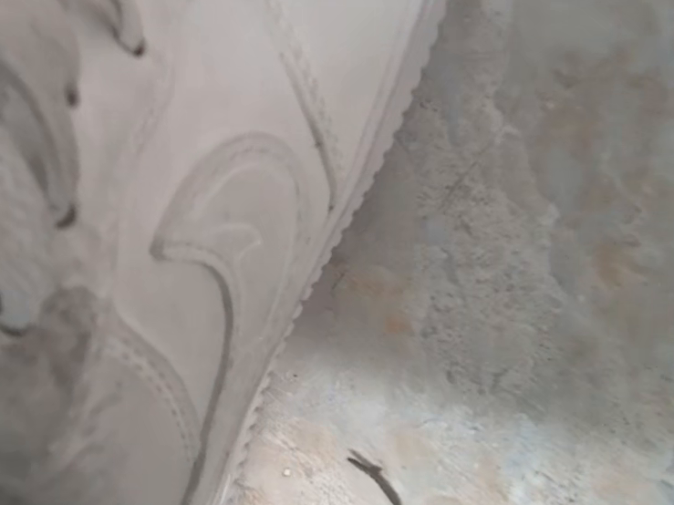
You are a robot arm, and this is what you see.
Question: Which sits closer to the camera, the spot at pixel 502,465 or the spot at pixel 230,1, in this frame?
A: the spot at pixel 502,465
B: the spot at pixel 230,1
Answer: B

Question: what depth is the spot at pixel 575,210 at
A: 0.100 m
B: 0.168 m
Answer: B

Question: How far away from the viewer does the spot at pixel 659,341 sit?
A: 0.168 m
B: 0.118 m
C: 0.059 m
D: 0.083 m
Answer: A

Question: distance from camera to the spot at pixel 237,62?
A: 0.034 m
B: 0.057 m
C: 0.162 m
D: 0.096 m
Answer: D

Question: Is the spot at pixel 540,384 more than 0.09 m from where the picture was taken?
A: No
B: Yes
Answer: B

